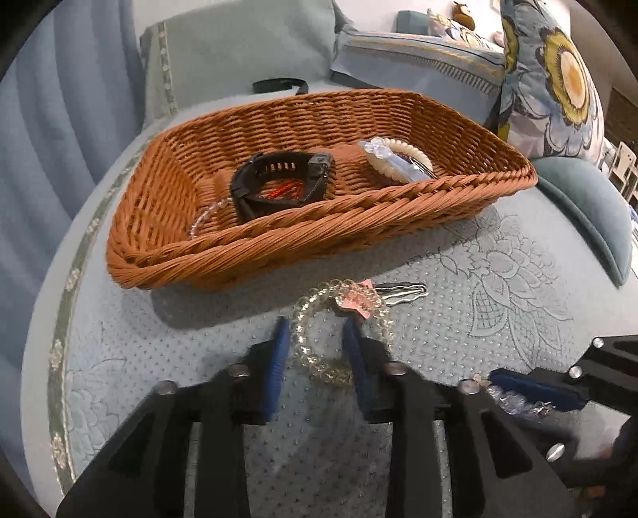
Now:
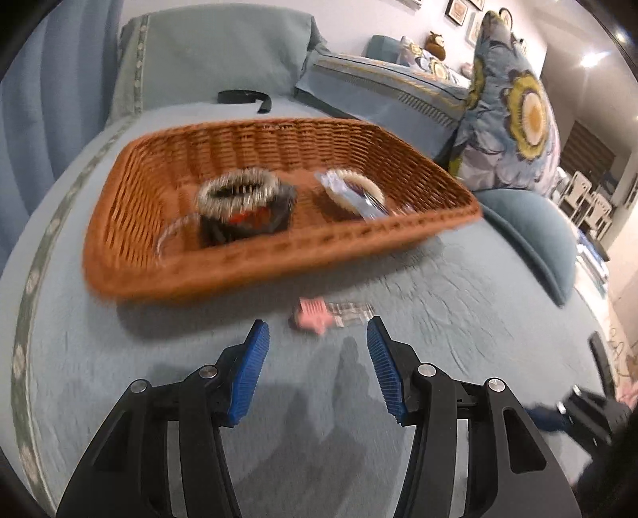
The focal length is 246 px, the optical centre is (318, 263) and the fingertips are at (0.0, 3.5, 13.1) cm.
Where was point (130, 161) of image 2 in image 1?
[159, 153]
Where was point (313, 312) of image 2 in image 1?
[358, 294]
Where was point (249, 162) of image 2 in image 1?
[285, 141]
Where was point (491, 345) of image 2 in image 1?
[553, 327]
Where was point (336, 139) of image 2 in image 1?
[376, 110]
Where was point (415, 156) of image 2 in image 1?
[461, 121]
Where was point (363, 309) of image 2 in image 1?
[415, 288]
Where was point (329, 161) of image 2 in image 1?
[372, 133]
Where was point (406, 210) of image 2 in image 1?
[457, 179]
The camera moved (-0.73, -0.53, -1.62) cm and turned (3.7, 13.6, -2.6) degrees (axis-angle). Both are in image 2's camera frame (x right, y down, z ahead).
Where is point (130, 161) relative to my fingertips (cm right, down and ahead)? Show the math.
In image 1: (159, 153)
Lens distortion: too large to triangulate
Depth ≈ 14.1 cm
Right of the camera ≈ -15.1 cm
Down from the camera ≈ -8.1 cm
From the fingertips = (right, down, depth) − fingertips = (-15.1, -8.1, 14.1) − (0.0, 3.5, 13.1) = (-15.1, -11.6, 1.0) cm
If I closed now, would that point be between the fingertips? no
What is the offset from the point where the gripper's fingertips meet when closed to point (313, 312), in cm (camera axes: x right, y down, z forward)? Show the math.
In image 1: (358, 294)
Lens distortion: small
With the camera's turn undone = (358, 294) rotated by (-3.7, -13.6, 2.6) degrees = (298, 310)
Disparity in x = 298 − 313 = -15 px
Pixels from centre = 298 − 318 = -20 px
Depth = (focal length × move right − pixels from centre × move ahead) ÷ disparity = (246 × (-0.73) − (-20) × (-1.62)) ÷ (-15) = (-179.58 − 32.4) ÷ (-15) = -211.98 ÷ (-15) = 14.1 cm
Right of the camera = (x − centre x) × depth ÷ focal length = (313 − 318) × 14.1 ÷ 246 = -0.3 cm
Down from the camera = (y − centre y) × depth ÷ focal length = (312 − 263) × 14.1 ÷ 246 = 2.8 cm
From the fingertips = (right, down, depth) − fingertips = (-0.3, 2.8, 14.1) − (0.0, 3.5, 13.1) = (-0.3, -0.7, 1.0) cm
If I closed now, would that point be between the fingertips? maybe
